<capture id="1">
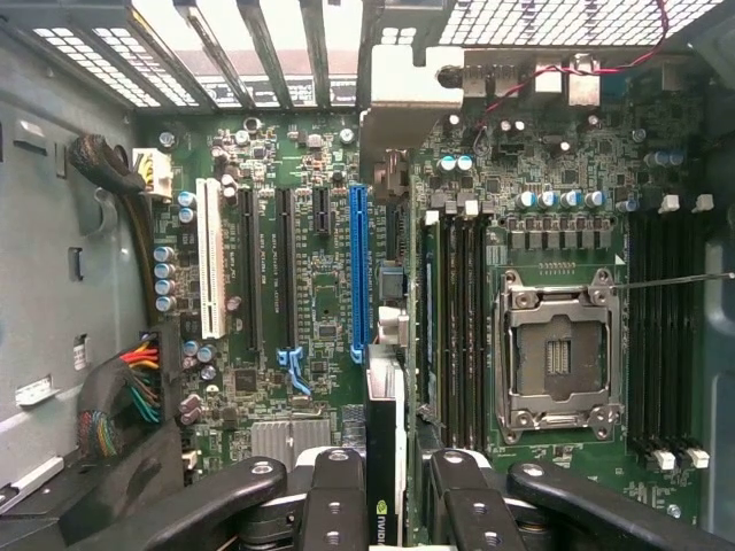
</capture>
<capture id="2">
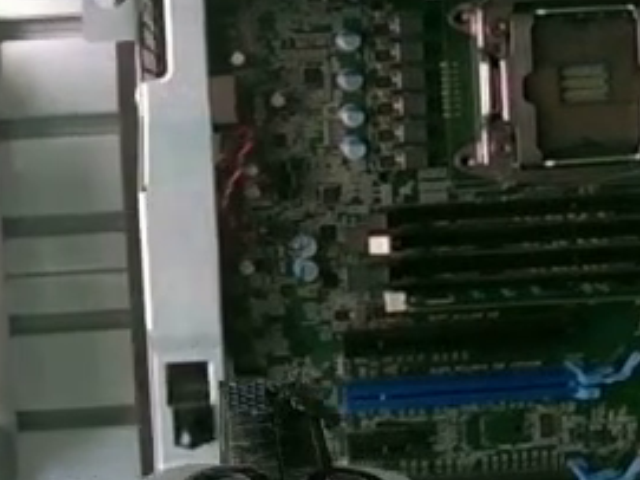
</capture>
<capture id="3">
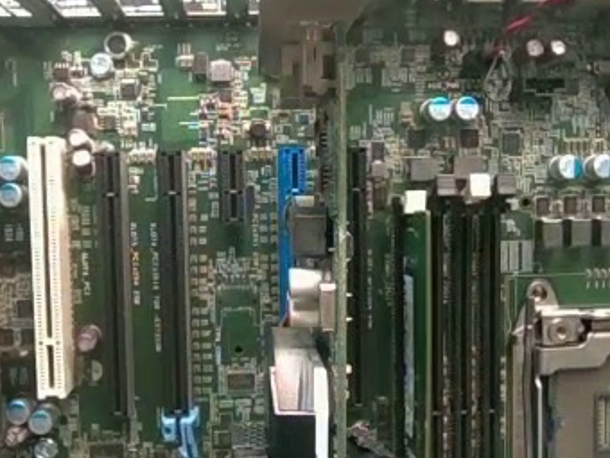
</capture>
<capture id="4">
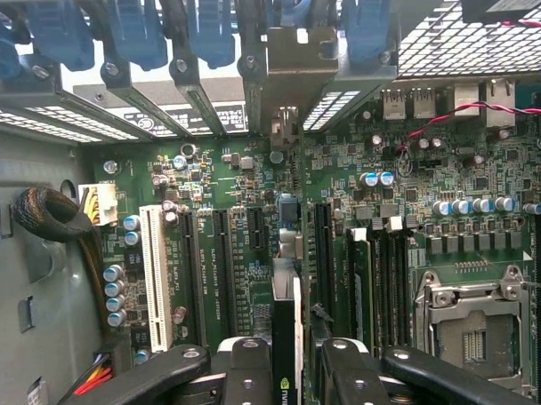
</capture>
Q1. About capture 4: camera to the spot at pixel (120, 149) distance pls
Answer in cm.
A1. about 21.1 cm

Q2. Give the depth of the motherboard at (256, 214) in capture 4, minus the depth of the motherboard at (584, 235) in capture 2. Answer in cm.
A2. -16.3 cm

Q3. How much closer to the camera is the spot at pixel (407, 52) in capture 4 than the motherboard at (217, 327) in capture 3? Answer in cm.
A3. 10.1 cm

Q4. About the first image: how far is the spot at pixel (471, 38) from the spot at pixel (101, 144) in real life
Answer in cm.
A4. about 17.5 cm

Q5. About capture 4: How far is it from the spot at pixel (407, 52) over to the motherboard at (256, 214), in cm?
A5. about 11.7 cm

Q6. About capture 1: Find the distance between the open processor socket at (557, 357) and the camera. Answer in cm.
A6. about 26.5 cm

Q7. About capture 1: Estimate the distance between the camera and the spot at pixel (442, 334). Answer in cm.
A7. about 25.9 cm

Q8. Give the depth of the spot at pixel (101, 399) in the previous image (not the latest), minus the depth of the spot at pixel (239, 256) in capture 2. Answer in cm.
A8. -11.6 cm

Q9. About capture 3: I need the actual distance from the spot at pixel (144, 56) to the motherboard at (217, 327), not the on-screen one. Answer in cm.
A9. about 9.7 cm

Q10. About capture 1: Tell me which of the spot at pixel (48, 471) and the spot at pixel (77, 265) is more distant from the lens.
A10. the spot at pixel (77, 265)

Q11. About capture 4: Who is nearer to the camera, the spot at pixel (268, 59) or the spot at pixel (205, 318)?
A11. the spot at pixel (268, 59)

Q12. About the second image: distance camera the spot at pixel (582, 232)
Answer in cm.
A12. about 37.6 cm

